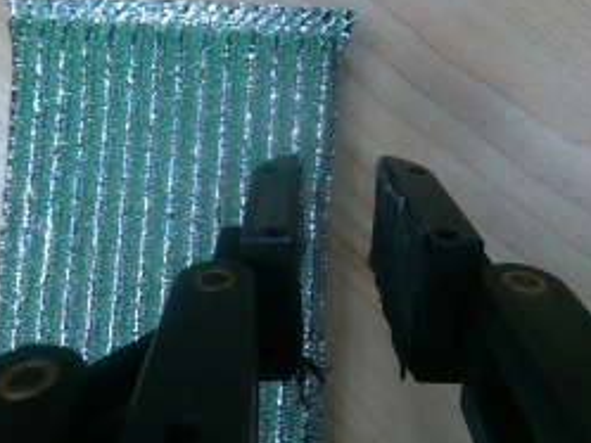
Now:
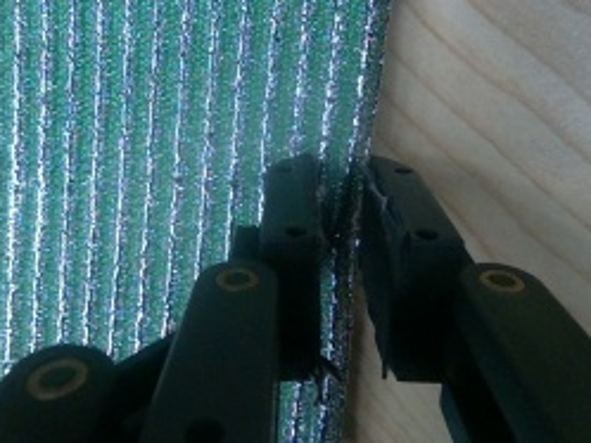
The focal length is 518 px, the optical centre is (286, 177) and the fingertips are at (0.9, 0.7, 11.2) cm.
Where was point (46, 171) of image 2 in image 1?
[54, 214]
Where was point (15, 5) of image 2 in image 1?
[35, 77]
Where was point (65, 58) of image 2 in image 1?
[76, 118]
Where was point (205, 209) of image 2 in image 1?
[193, 240]
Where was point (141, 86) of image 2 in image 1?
[140, 139]
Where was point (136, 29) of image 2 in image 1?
[137, 93]
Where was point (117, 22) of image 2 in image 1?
[121, 88]
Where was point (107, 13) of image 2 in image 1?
[114, 81]
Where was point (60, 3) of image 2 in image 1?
[74, 75]
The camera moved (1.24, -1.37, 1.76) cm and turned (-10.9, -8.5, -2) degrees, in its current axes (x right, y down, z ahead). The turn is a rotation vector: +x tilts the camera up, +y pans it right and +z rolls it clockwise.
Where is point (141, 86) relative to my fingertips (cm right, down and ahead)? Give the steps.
In image 1: (140, 139)
Lens distortion: small
Without the rotation = (140, 139) rotated by (10.9, 8.5, 2) degrees = (220, 36)
Disparity in x = 220 - 141 = 79 px
Pixels from centre = 220 - 286 = -66 px
Depth = (focal length * move right - pixels from centre * move ahead) / disparity = (518 * 1.24 - (-66) * 1.76) / 79 = (642.32 - (-116.16)) / 79 = 758.48 / 79 = 9.6 cm
Right of the camera = (x - centre x) * depth / focal length = (141 - 286) * 9.6 / 518 = -2.7 cm
Down from the camera = (y - centre y) * depth / focal length = (86 - 177) * 9.6 / 518 = -1.7 cm
From the fingertips = (right, down, depth) - fingertips = (-2.7, -1.7, 9.6) - (0.9, 0.7, 11.2) = (-3.6, -2.4, -1.6) cm
Between the fingers? no
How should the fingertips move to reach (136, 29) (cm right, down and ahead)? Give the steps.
In image 1: (137, 93)
Lens distortion: small
Without the rotation = (137, 93) rotated by (10.9, 8.5, 2) degrees = (217, -12)
Disparity in x = 217 - 136 = 81 px
Pixels from centre = 217 - 286 = -69 px
Depth = (focal length * move right - pixels from centre * move ahead) / disparity = (518 * 1.24 - (-69) * 1.76) / 81 = (642.32 - (-121.44)) / 81 = 763.76 / 81 = 9.4 cm
Right of the camera = (x - centre x) * depth / focal length = (136 - 286) * 9.4 / 518 = -2.7 cm
Down from the camera = (y - centre y) * depth / focal length = (29 - 177) * 9.4 / 518 = -2.7 cm
From the fingertips = (right, down, depth) - fingertips = (-2.7, -2.7, 9.4) - (0.9, 0.7, 11.2) = (-3.6, -3.4, -1.8) cm
Between the fingers? no
